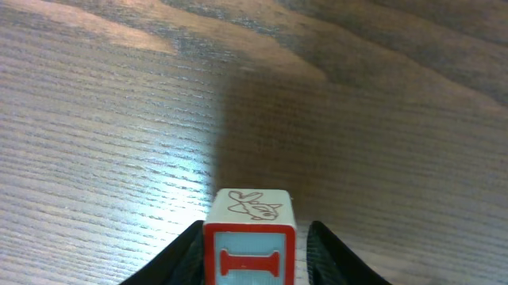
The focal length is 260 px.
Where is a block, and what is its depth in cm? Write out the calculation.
Position in the image: (249, 226)
Opposite edges: (204, 236), (295, 236)
Size in the image = 295 - 204 = 91 px
Actual size ≈ 2.8 cm
Depth = focal length × actual size / size in the image = 260 × 2.8 / 91 = 8.0 cm
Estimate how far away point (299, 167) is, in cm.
10.7
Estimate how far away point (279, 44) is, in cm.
9.9
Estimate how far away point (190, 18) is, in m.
0.098
